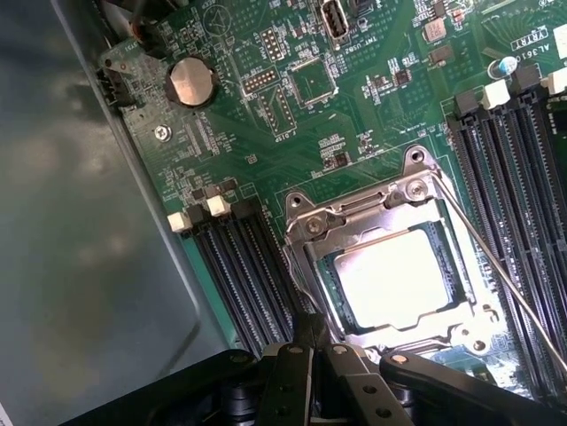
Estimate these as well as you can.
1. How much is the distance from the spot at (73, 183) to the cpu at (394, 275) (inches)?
5.3 inches
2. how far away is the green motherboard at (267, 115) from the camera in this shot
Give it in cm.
15.5 centimeters
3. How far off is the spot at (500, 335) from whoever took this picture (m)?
0.160 meters
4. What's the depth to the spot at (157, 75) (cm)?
15.9 centimeters
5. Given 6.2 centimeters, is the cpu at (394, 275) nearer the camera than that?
no
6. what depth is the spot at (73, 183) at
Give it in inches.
5.0 inches
